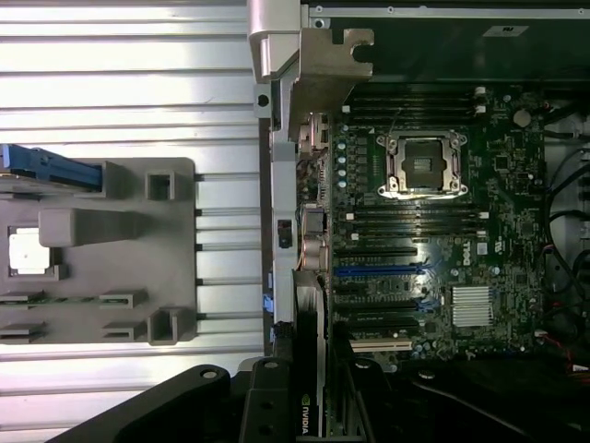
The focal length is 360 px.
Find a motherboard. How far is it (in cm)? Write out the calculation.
Location: (430, 184)
Opposite edges: (419, 359), (423, 86)
Apparent size = sqrt((423 - 419)**2 + (359 - 86)**2) = 273 px
Real size ~ 30.3 cm
Distance from the camera = focal length * real size / apparent size = 360 * 30.3 / 273 = 40.0 cm
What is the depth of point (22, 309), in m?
0.40
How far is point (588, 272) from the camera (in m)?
0.41
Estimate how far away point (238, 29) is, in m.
0.41
